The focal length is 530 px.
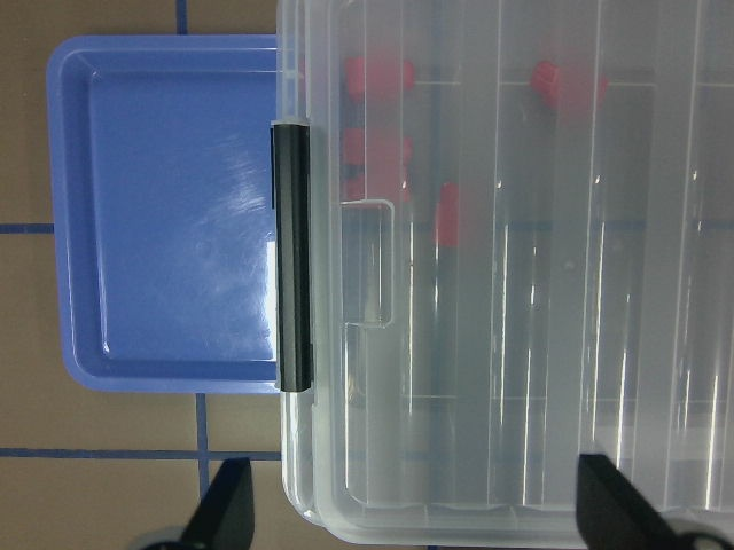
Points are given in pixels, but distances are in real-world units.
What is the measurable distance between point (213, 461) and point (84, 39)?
1.392 feet

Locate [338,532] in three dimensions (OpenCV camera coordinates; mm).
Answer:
(-21, 170, 353)

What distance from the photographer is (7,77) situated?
1.671 ft

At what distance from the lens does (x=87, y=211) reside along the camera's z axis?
516 mm

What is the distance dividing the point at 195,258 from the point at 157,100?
0.15 meters

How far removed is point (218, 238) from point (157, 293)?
0.274 feet

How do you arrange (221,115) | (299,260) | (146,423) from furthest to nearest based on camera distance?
(146,423)
(221,115)
(299,260)

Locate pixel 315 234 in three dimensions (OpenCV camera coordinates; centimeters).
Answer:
(-3.5, -2.8, 34.9)

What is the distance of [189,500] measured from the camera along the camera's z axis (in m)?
0.56

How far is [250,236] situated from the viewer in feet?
1.71

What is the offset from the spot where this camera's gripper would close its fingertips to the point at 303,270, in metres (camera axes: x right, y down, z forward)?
(-0.056, -0.062, 0.188)

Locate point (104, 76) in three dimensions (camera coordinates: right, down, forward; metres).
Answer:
(-0.252, -0.192, 0.506)

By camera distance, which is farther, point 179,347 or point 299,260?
point 179,347

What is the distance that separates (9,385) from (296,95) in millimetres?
451

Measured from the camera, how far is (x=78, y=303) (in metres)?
0.51

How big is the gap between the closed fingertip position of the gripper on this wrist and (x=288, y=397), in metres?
0.21

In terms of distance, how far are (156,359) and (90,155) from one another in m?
0.21

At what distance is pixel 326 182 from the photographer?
0.35 m

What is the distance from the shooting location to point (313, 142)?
1.125 ft

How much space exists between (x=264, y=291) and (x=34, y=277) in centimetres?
23.2

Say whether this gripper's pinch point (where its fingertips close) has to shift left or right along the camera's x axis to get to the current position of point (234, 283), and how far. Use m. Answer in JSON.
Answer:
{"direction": "left", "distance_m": 0.147}

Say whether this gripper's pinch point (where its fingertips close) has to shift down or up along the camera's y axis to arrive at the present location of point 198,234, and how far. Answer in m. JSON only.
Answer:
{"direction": "up", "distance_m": 0.100}

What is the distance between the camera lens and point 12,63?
0.51m

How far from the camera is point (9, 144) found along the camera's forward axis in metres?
0.52

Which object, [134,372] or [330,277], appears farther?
[134,372]

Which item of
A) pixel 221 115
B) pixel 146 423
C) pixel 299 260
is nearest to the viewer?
pixel 299 260
